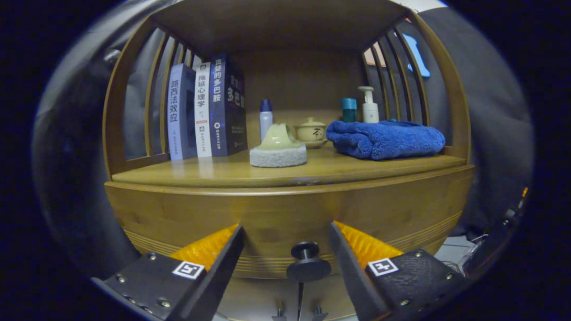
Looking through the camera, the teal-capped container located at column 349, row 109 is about 40.9cm away.
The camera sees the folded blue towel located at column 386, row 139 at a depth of 18.9cm.
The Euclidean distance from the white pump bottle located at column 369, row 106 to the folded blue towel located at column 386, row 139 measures 27.7cm.
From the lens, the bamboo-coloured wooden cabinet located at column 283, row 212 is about 14.1cm away.
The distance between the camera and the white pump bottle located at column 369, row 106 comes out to 40.6cm.
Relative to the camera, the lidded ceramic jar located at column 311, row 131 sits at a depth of 38.3cm.
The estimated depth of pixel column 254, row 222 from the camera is 14.2cm.
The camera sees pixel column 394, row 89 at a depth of 33.1cm.
